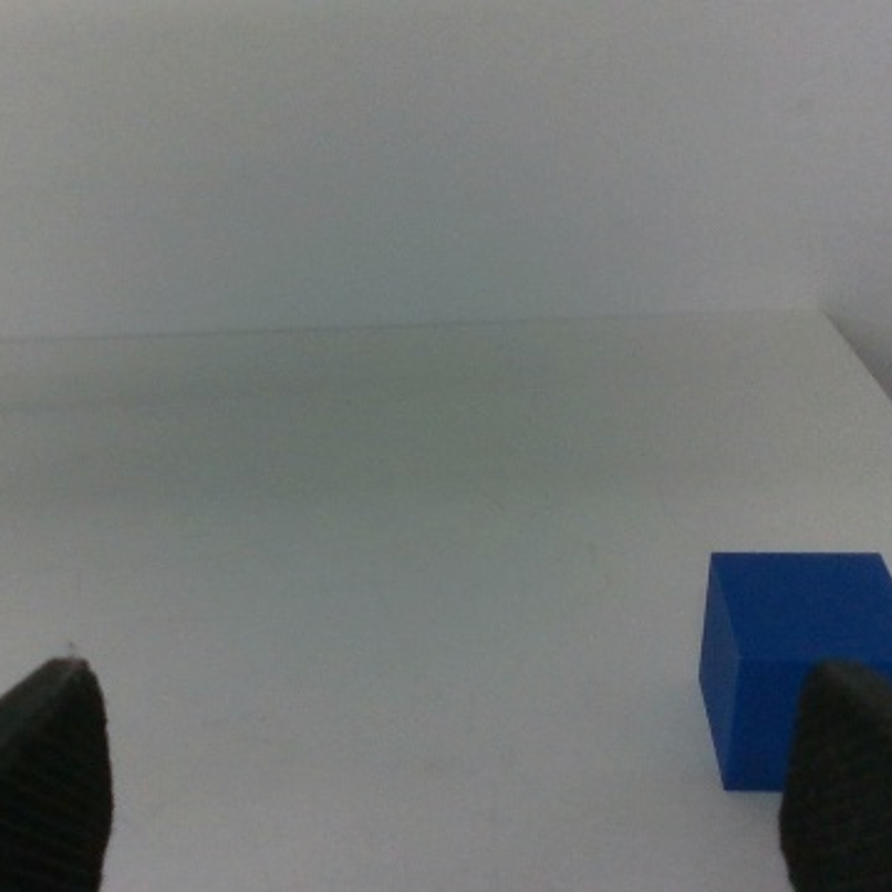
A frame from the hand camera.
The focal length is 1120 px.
Prompt: Moving forward 38 cm along where it's aimed, does the hand stay short of the blue cube @ (801, 608)?
Response: No.

Prompt: need to line the fingers up with the blue cube @ (801, 608), which way, left or right?
Response: Right.

